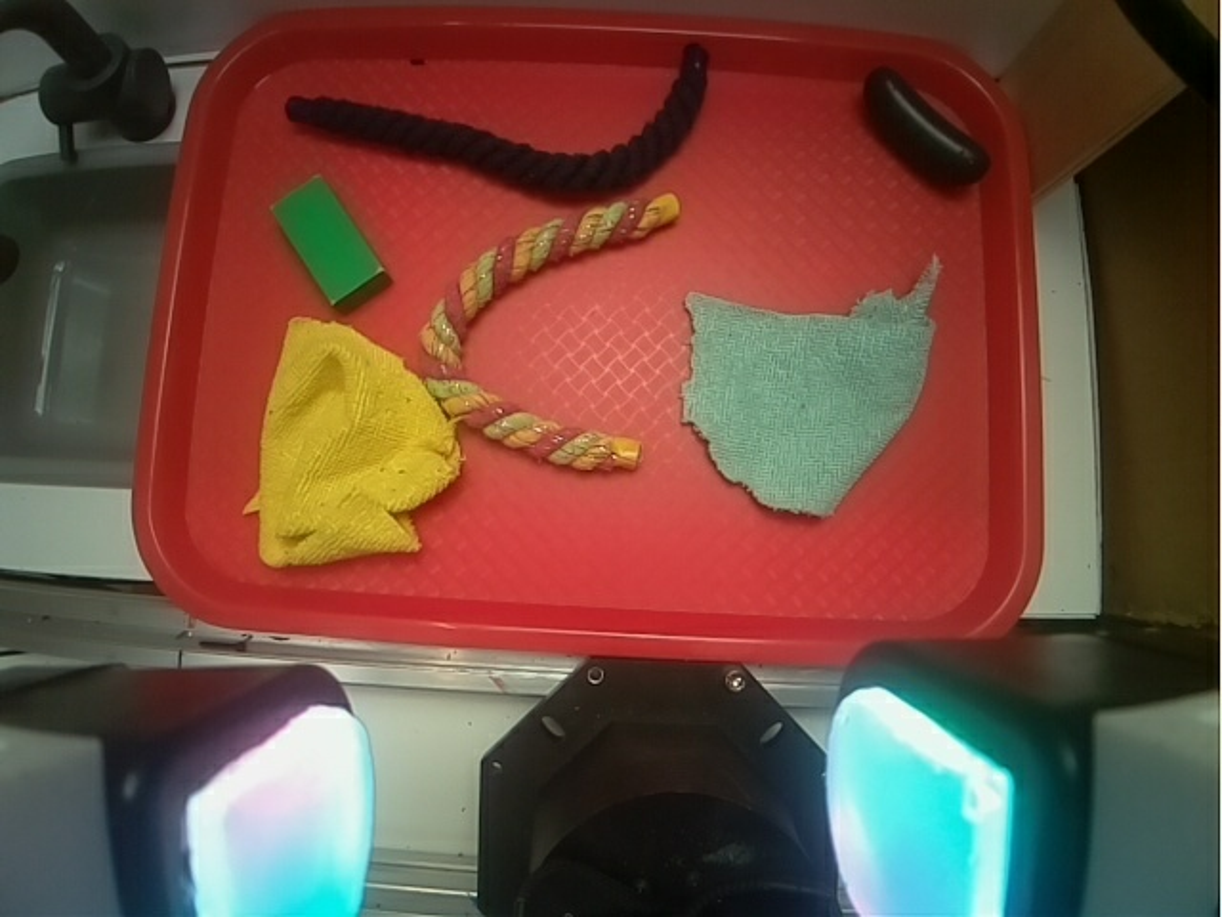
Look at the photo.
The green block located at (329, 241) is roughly 31 millimeters across.
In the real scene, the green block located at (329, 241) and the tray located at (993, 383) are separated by 318 millimeters, point to point.
